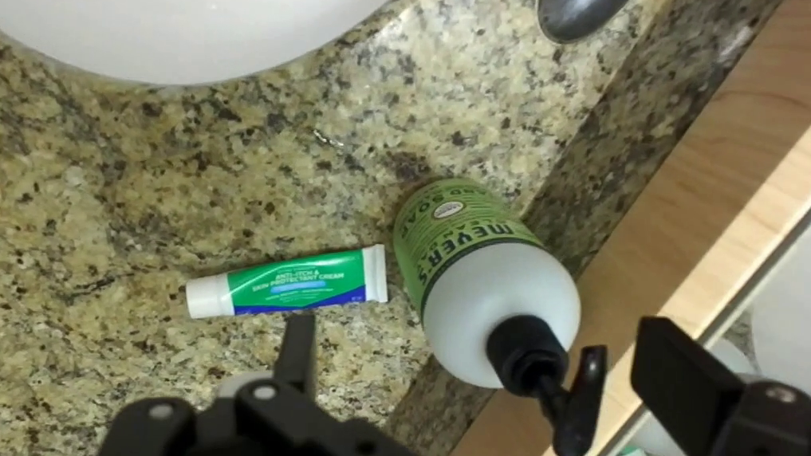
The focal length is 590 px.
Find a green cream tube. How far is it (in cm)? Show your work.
Location: (294, 282)
Endpoints: (186, 293), (385, 273)
Apparent span = √((385 - 186)² + (293 - 273)²) = 200 px
Real span ≈ 11.5 cm
Distance = focal length × real span / apparent span = 590 × 11.5 / 200 = 33.9 cm
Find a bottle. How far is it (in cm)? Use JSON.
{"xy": [490, 295], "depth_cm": 22.4}
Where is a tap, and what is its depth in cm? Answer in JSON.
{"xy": [585, 9], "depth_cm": 30.2}
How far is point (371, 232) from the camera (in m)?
0.347
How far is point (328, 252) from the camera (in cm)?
34.9
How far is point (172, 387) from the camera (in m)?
0.377
